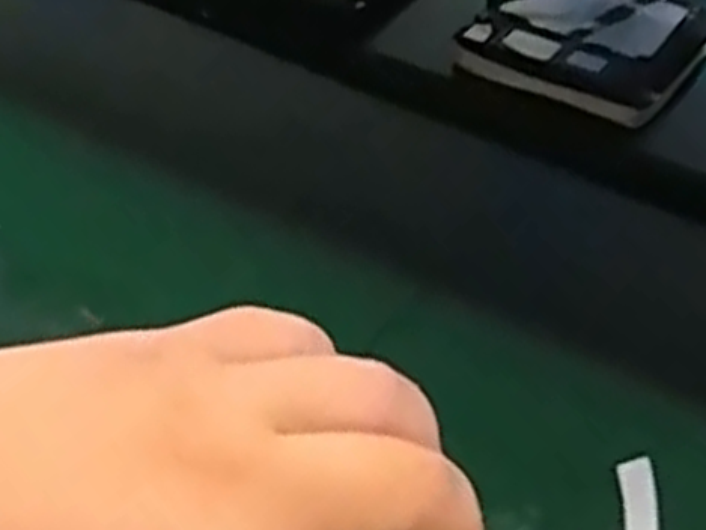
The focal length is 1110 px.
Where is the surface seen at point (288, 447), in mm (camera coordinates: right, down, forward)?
(-12, 33, 205)

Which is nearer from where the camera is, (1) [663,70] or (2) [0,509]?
(2) [0,509]

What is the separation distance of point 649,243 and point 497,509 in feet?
0.760

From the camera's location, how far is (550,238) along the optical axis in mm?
662

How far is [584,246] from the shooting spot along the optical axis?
661 mm

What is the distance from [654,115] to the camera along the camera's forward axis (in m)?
0.810

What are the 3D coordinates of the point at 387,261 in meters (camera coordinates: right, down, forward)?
(0.020, -0.002, 0.649)

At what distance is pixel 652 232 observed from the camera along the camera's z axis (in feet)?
2.189

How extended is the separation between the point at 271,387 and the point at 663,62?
2.377 feet

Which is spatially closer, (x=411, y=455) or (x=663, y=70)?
(x=411, y=455)

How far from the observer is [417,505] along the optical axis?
0.699ft

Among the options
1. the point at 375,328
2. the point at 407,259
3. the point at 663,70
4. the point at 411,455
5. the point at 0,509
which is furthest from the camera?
the point at 663,70

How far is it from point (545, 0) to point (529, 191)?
31.8 cm

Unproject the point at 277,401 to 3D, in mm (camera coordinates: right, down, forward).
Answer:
(-14, 26, 212)

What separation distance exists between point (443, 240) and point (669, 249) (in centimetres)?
13.4

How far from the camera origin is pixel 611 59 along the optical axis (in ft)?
2.798

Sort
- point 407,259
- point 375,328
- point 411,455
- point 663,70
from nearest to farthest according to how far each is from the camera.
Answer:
point 411,455 → point 375,328 → point 407,259 → point 663,70

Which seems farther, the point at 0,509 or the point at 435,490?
the point at 435,490

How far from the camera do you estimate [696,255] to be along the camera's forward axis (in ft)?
2.162

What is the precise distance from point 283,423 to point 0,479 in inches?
2.00

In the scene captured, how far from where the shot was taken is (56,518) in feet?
0.626

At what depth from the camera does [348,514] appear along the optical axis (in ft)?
0.676
